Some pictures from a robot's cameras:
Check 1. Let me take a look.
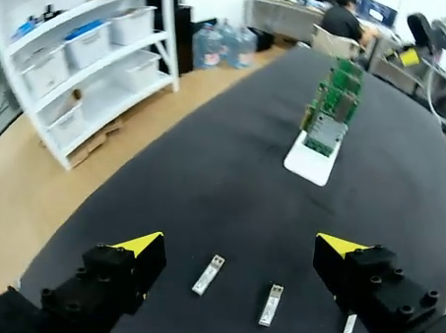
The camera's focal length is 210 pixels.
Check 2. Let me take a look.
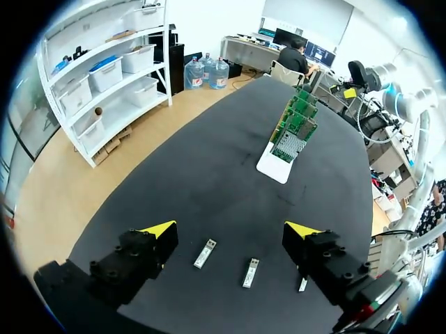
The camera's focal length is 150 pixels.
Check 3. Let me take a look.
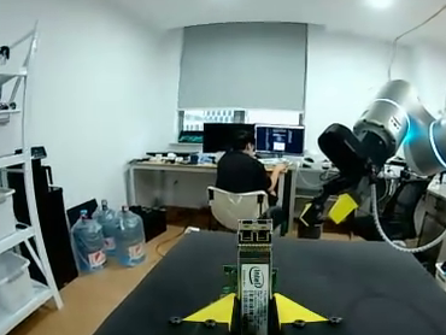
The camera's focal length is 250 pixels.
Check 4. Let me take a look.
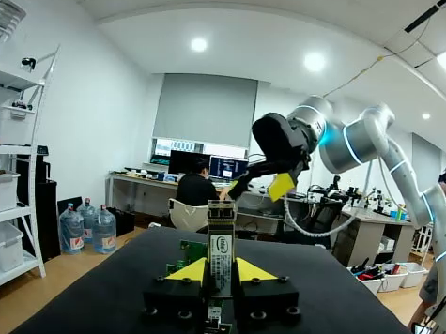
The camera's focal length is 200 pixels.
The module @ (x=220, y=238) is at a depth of eleven centimetres.
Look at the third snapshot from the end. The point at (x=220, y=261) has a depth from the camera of twenty-two centimetres.
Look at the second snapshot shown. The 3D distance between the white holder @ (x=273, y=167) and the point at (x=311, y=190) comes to twelve centimetres.
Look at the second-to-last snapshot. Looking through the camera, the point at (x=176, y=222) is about two hundred ninety-six centimetres away.
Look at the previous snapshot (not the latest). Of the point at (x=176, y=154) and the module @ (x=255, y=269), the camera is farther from the point at (x=176, y=154).
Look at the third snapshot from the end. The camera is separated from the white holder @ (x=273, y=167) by thirty-four centimetres.
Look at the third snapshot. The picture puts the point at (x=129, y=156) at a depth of two hundred seventy-eight centimetres.
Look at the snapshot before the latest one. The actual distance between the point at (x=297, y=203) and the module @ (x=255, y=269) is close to two hundred eighty centimetres.
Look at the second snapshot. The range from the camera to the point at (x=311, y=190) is thirty-three centimetres.
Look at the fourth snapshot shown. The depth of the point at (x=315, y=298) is thirty-three centimetres.
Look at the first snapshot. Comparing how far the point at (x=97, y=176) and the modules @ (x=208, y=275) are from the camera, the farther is the point at (x=97, y=176).
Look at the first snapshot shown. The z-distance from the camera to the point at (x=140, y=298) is seven centimetres.
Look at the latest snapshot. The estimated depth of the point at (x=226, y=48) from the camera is two hundred twenty-five centimetres.
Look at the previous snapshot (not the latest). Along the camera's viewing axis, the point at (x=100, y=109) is two hundred twenty-nine centimetres out.
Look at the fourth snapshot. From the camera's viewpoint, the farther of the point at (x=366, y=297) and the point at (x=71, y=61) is the point at (x=71, y=61).
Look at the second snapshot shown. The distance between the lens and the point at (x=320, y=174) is thirty-six centimetres.
